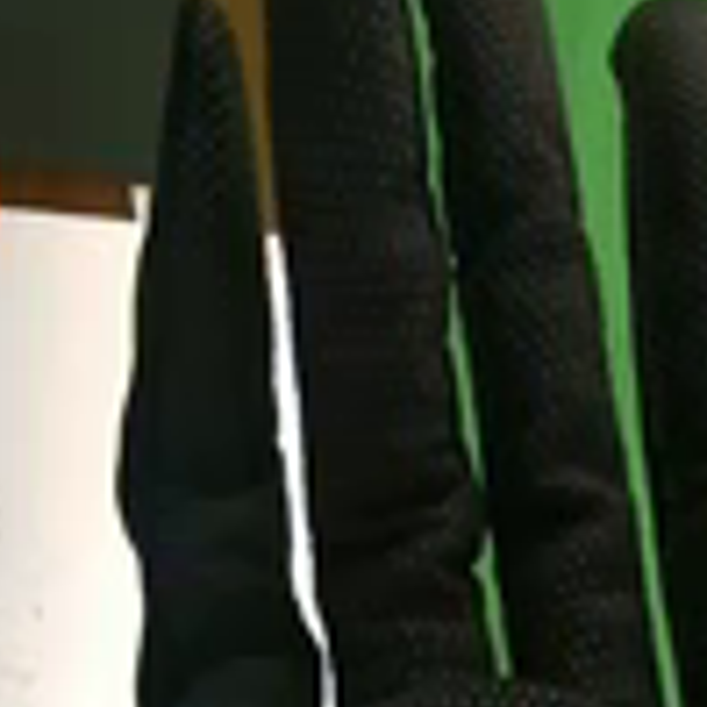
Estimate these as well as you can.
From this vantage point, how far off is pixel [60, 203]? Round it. Around 0.28 m.
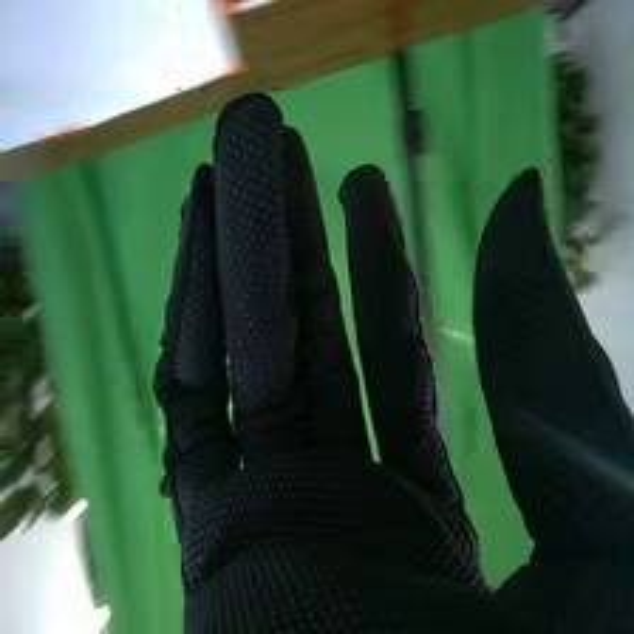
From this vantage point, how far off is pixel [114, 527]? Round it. Around 1.22 m.
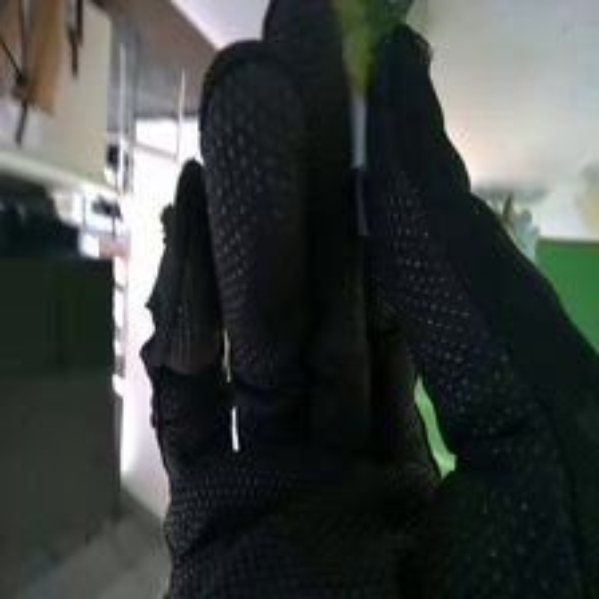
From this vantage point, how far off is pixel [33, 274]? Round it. Around 0.60 m.
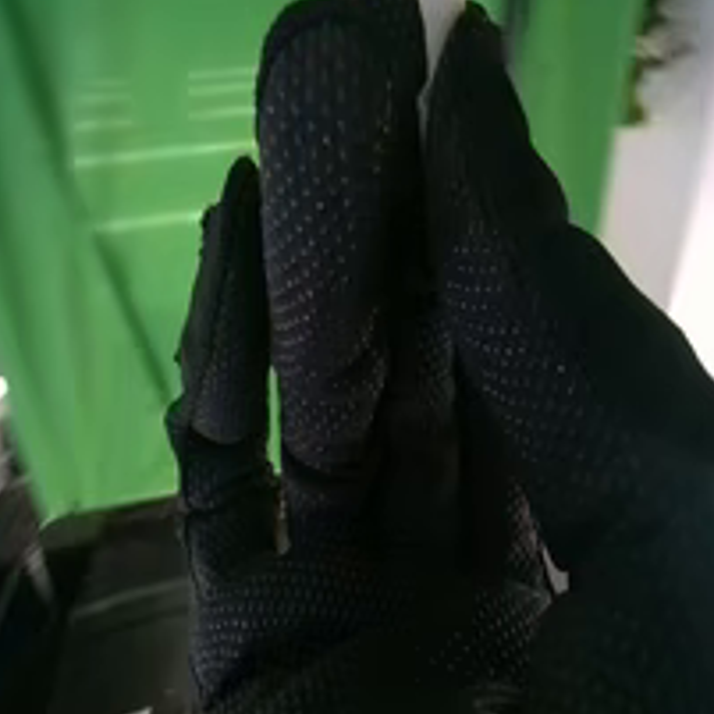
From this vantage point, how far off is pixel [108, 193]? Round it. Around 1.09 m.
